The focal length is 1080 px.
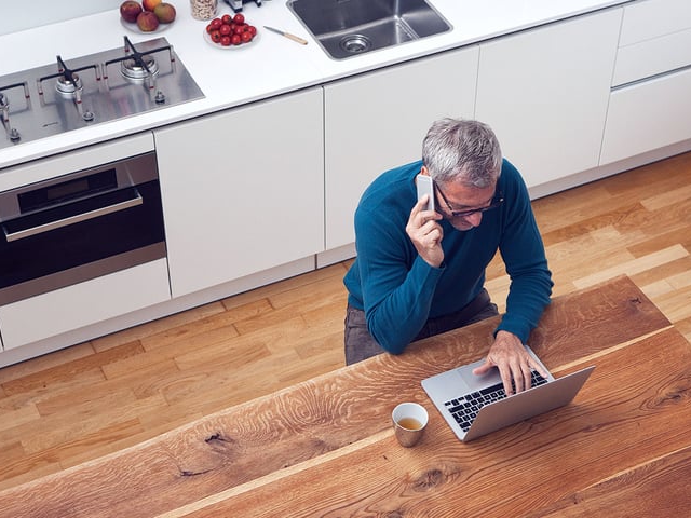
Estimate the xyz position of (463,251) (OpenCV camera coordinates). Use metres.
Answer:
(0.30, -0.02, 2.74)

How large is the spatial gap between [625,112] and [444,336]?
6.58 ft

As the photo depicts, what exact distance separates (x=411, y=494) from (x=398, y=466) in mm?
75

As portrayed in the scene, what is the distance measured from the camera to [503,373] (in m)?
2.50

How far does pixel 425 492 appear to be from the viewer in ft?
7.58

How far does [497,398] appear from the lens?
2.51 meters

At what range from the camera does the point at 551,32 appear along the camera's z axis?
3.86 metres

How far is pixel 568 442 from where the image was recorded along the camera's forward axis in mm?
2415

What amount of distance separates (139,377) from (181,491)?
1.49m

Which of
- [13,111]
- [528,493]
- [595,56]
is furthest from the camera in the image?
[595,56]

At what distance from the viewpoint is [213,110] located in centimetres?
342

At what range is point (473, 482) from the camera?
2328 mm

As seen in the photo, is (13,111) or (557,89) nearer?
(13,111)

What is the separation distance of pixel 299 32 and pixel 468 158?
1.49m

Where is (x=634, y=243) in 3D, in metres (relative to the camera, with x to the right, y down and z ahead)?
(1.14, -0.06, 4.26)

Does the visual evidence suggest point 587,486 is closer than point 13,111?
Yes

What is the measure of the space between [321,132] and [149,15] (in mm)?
689

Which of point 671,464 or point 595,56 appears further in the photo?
point 595,56

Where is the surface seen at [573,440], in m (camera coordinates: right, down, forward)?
(0.51, 0.41, 2.42)

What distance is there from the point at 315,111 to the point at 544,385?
1.58 m

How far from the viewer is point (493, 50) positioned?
12.4 ft

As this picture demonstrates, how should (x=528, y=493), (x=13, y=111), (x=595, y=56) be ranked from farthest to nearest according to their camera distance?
(x=595, y=56), (x=13, y=111), (x=528, y=493)

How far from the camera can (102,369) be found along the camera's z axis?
3.76 meters
